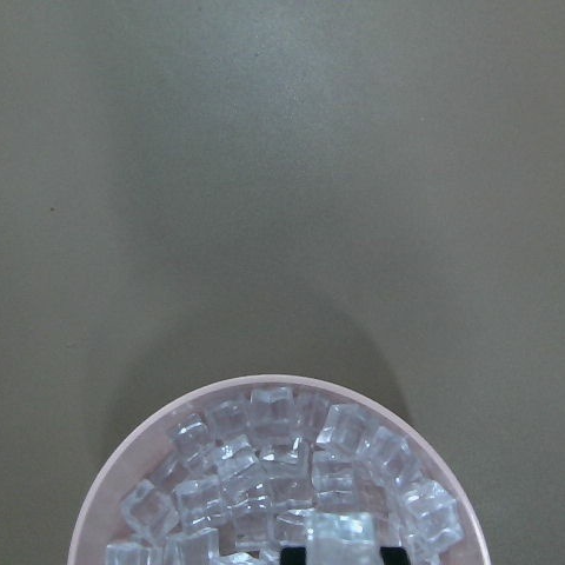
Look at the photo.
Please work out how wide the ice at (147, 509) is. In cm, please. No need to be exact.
The span of the ice at (147, 509) from edge to edge is 3 centimetres.
